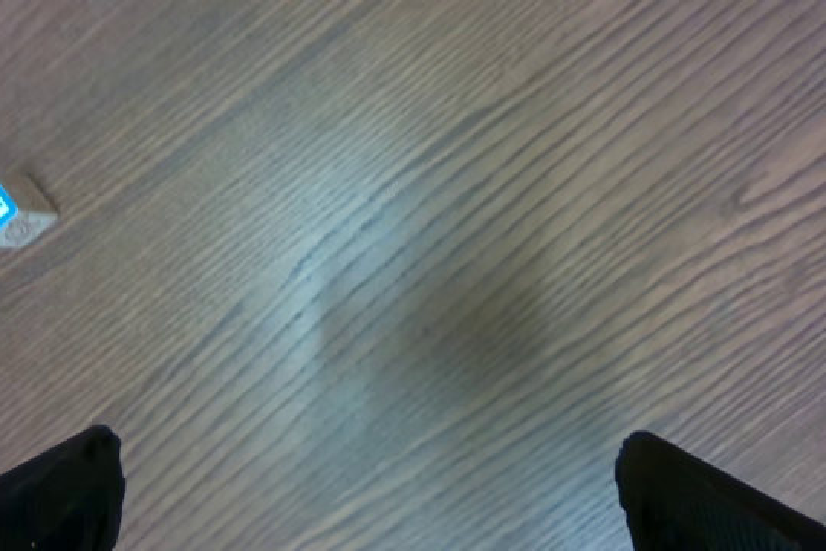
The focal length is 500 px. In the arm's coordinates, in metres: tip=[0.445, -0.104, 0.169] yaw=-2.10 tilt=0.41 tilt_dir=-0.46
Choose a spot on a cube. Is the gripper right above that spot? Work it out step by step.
Cube: at (3, 213)
Spot straight below the gripper: (391, 332)
Error right in the image ≈ -0.196 m
Error up in the image ≈ 0.060 m
Image right, in the arm's axes = (cos(yaw), sin(yaw)) = (cos(-2.10), sin(-2.10)) = (-0.505, -0.863)
Image up, in the arm's axes = (-sin(yaw), cos(yaw)) = (0.863, -0.505)
Move = error right × image right + error up × image up = -0.196 × (-0.505, -0.863) + 0.060 × (0.863, -0.505) = (0.151, 0.139) m
Goal = tip + move = (0.445, -0.104) + (0.151, 0.139) = (0.596, 0.035) m
Length of the move = √(0.151² + 0.139²) = 0.205 m
Lined up (within 0.02 m)? 0.205 ≥ 0.02, so no
